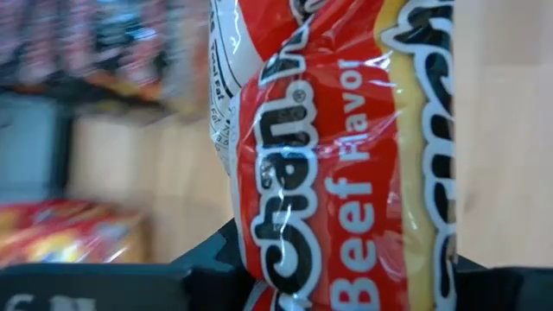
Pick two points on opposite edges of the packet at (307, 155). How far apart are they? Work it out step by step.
Actual span ≈ 4.9 cm
Endpoints: (229, 156), (453, 154)
Span in the image = √((453 - 229)² + (156 - 154)²) = 224 px
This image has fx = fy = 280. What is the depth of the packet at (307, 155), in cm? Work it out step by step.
Distance from the camera = focal length · actual span / span in the image = 280 · 4.9 / 224 = 6.1 cm
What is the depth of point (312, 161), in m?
0.056
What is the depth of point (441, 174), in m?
0.052
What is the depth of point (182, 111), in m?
0.304
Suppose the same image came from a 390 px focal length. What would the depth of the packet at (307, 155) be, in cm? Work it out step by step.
Distance from the camera = focal length · actual span / span in the image = 390 · 4.9 / 224 = 8.5 cm
